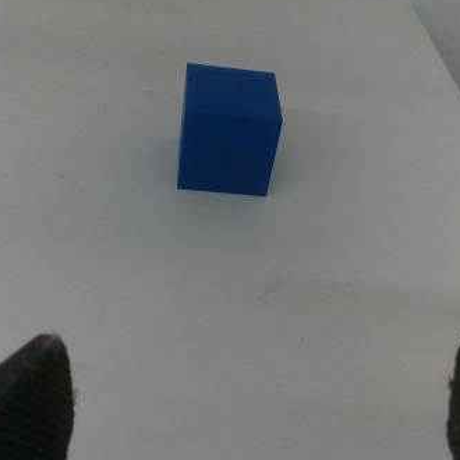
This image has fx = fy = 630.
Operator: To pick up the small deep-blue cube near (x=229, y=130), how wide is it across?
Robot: The small deep-blue cube near (x=229, y=130): about 5.1 cm.
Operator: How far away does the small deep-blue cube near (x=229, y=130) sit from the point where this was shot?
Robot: It's roughly 33.2 cm from the lens.
